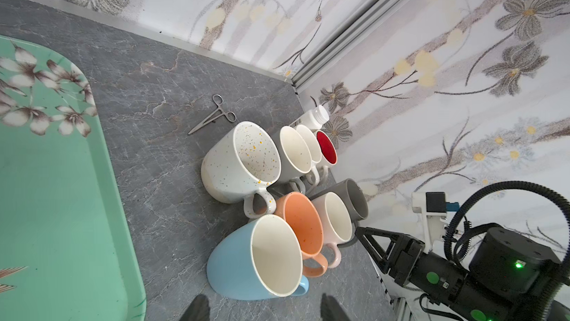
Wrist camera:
When the orange cup at (295, 208) and the speckled cup at (247, 180) are compared, the object closer to the robot's fingertips is the speckled cup.
With respect to the green tray at (24, 206), the fingertips show up on the right side of the frame.
Pushing the speckled cup at (247, 180) to the green tray at (24, 206) moves it, in depth from the camera, closer
